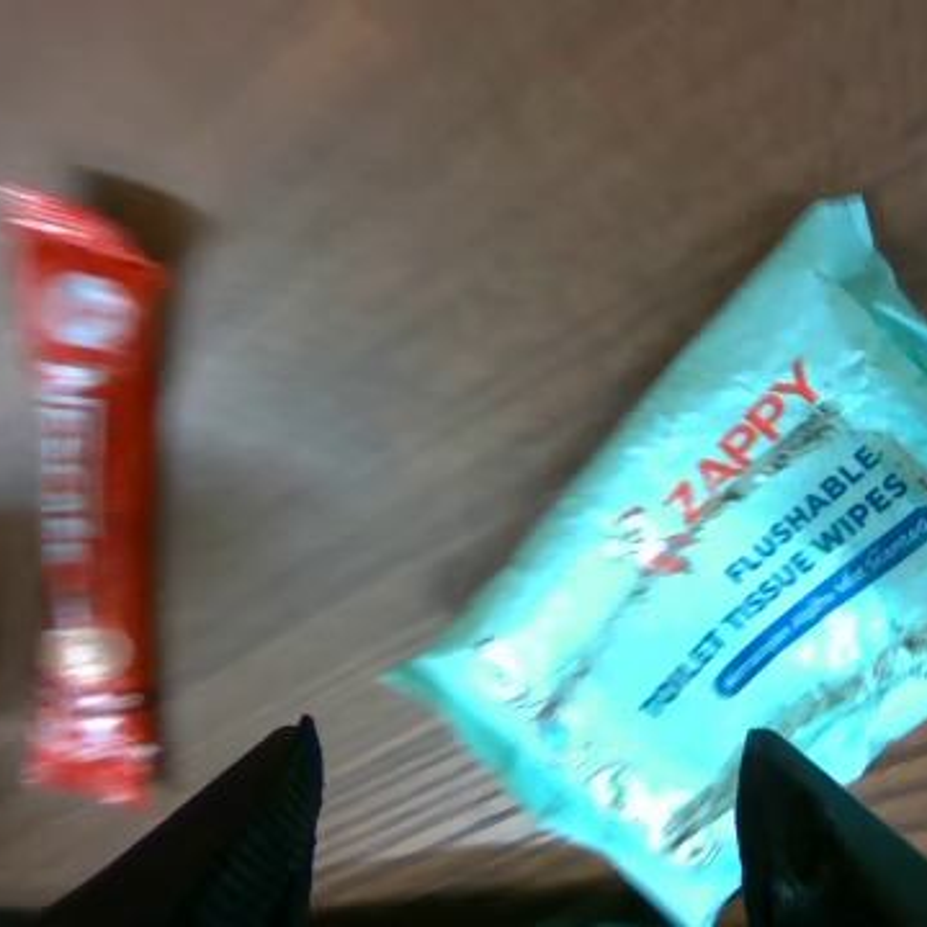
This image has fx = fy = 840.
Q: What left/right and up/down correction puts the red packet seen at x=86, y=281 dead ahead of the jaws?
[1] left: 0.092m, down: 0.034m [2] right: 0.092m, down: 0.034m [3] left: 0.092m, up: 0.034m [4] right: 0.092m, up: 0.034m
A: 3
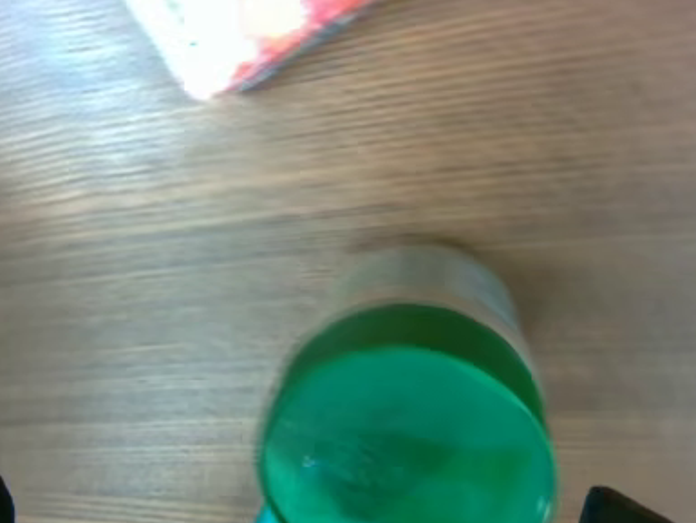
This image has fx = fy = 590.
Q: What left/right and up/down correction puts the red packet seen at x=230, y=22 dead ahead of the jaws?
[1] left: 0.018m, up: 0.073m [2] left: 0.018m, down: 0.073m
A: 1
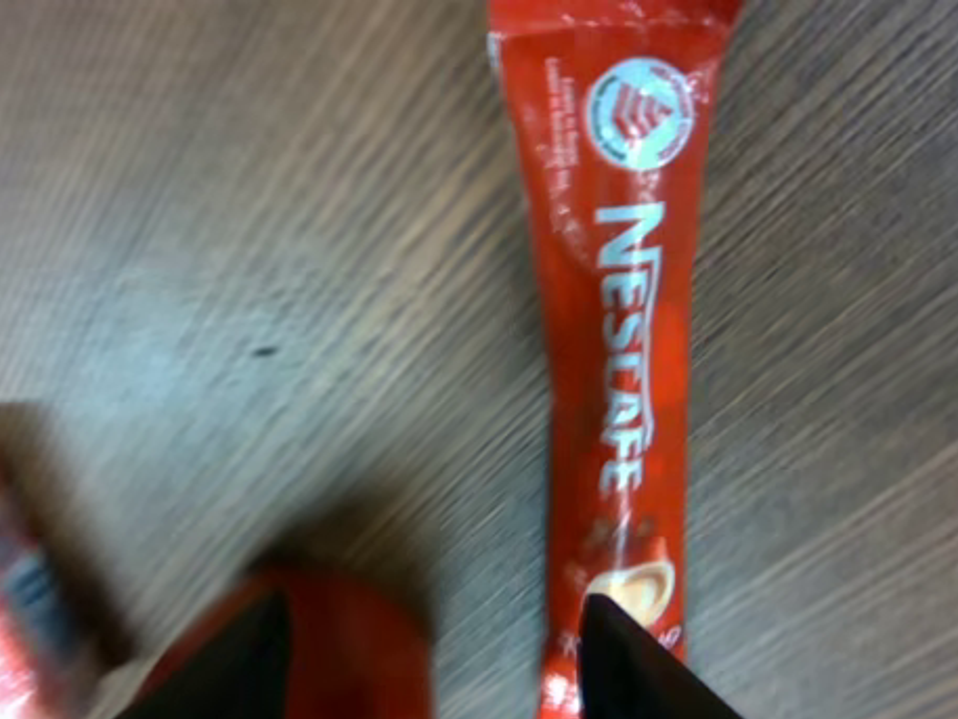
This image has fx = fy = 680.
Q: What left/right and up/down correction puts the red packet seen at x=604, y=61 dead ahead of the jaws?
[1] left: 0.022m, down: 0.072m [2] right: 0.022m, up: 0.072m [3] left: 0.022m, up: 0.072m [4] right: 0.022m, down: 0.072m
A: 2
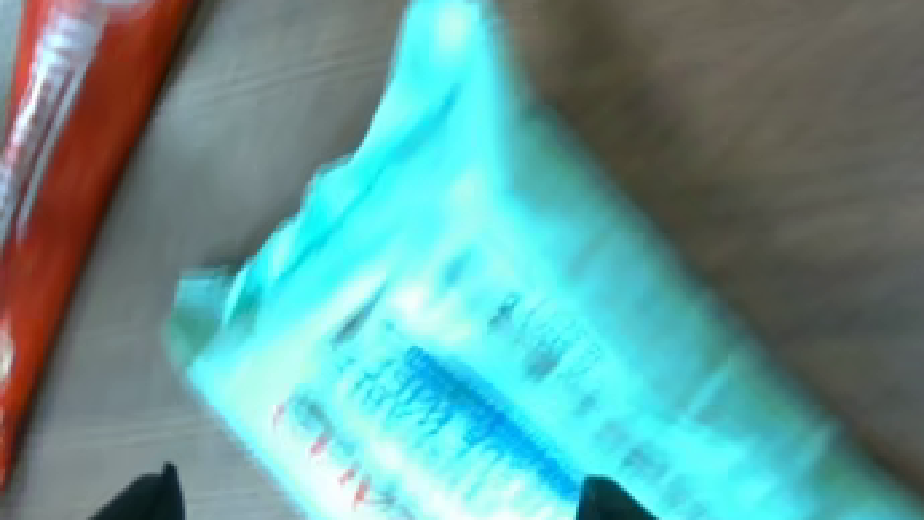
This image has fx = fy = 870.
Q: What left/right and up/down correction puts the wipes pack seen at x=467, y=349 dead ahead of the jaws?
A: Right: 0.012m, up: 0.007m.
